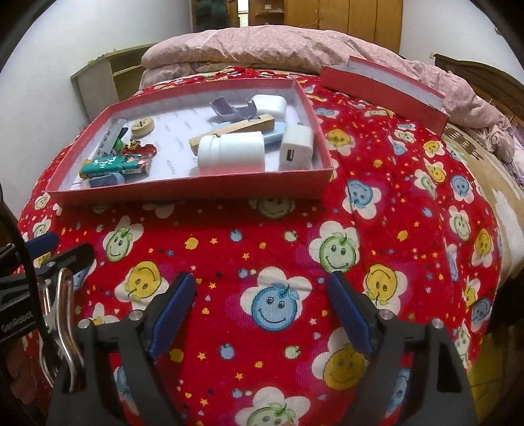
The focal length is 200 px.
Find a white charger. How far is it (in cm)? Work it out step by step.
Pixel: (297, 139)
Edge pixels: (280, 147), (313, 148)
Apparent size = √((313 − 280)² + (148 − 147)²) = 33 px
Real size ≈ 2.5 cm
Distance = focal length × real size / apparent size = 200 × 2.5 / 33 = 15.2 cm
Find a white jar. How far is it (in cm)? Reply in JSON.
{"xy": [232, 153], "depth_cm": 11.9}
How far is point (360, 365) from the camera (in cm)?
8.3
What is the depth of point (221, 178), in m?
0.12
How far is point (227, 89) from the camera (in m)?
0.22
